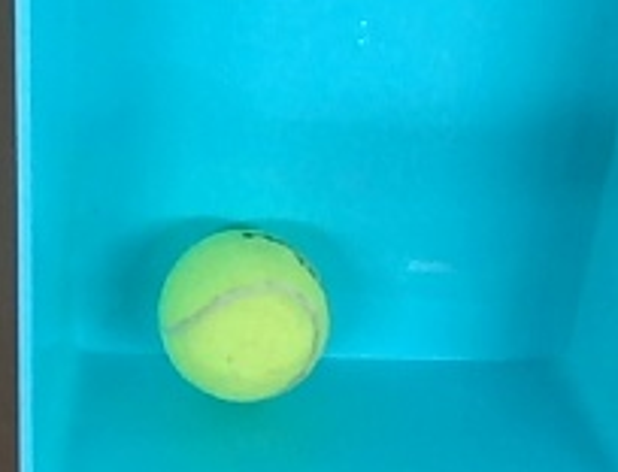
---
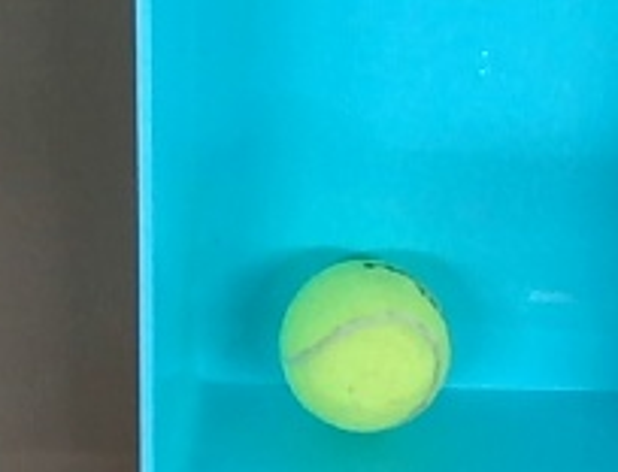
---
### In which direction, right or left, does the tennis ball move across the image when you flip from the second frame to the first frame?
left

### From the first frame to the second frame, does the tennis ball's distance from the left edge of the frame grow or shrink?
grow

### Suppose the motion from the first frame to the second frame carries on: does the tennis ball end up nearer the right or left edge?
right

